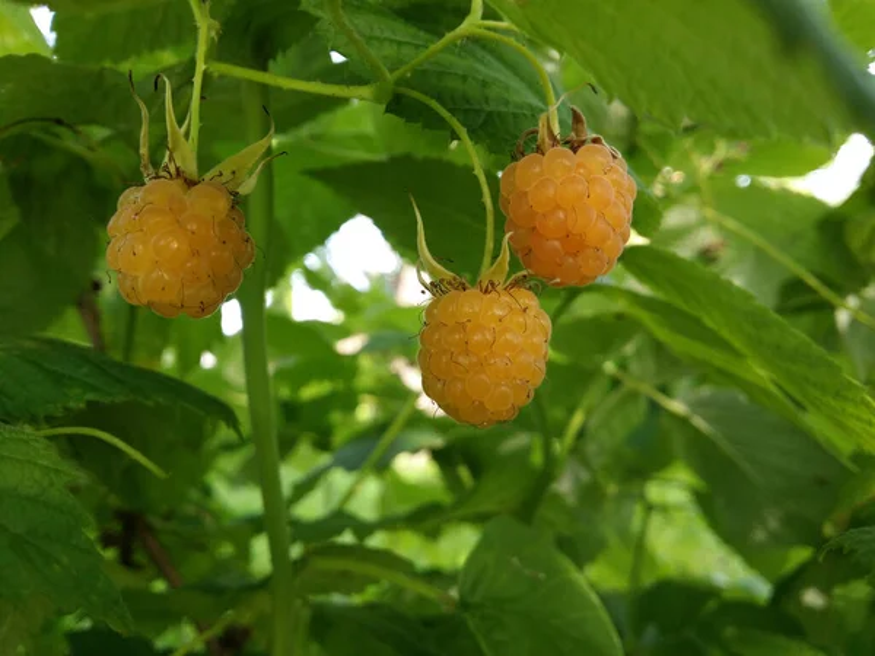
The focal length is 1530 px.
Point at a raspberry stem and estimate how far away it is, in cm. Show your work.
Location: (473, 162)
Edges: (416, 91), (490, 264)
Size in the image = √((490 − 416)² + (264 − 91)²) = 188 px
Real size ≈ 2.7 cm
Depth = focal length × real size ÷ size in the image = 1530 × 2.7 ÷ 188 = 22.0 cm
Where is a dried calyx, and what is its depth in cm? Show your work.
Location: (187, 158)
Edges: (140, 129), (257, 178)
Size in the image = √((257 − 140)² + (178 − 129)²) = 127 px
Real size ≈ 1.8 cm
Depth = focal length × real size ÷ size in the image = 1530 × 1.8 ÷ 127 = 21.7 cm
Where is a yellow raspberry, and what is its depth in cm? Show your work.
Location: (569, 209)
Edges: (557, 286), (581, 115)
Size in the image = √((581 − 557)² + (286 − 115)²) = 173 px
Real size ≈ 2.4 cm
Depth = focal length × real size ÷ size in the image = 1530 × 2.4 ÷ 173 = 21.2 cm
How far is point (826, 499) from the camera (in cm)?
31.3
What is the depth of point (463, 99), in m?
0.23
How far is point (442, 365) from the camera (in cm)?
21.5
